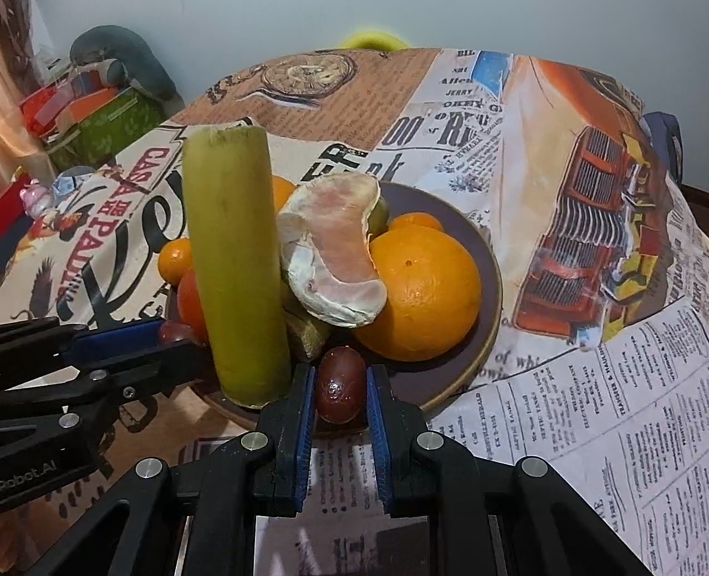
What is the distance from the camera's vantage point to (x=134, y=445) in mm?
148

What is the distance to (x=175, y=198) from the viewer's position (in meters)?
0.279

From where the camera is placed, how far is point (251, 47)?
3.385 feet

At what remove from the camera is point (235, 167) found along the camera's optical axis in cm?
10.2

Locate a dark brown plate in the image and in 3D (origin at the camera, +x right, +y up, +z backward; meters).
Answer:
(480,236), at (0.077, 0.031, -0.197)

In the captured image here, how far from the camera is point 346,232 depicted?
15.2 centimetres

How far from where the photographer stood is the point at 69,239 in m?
0.262

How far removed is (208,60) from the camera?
3.546ft

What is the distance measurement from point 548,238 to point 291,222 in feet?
0.528

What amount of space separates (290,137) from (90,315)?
0.857 feet

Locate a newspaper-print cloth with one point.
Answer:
[624, 397]

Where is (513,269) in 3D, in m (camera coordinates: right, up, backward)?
(0.093, 0.011, -0.187)

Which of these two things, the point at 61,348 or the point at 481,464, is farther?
the point at 61,348

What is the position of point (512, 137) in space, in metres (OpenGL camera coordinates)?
(0.144, 0.136, -0.266)

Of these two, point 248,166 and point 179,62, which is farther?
point 179,62

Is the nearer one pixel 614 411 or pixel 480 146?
pixel 614 411

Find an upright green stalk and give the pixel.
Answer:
(236, 270)

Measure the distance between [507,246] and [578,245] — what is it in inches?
2.06

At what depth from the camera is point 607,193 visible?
21.8 centimetres

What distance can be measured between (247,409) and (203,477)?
72 millimetres
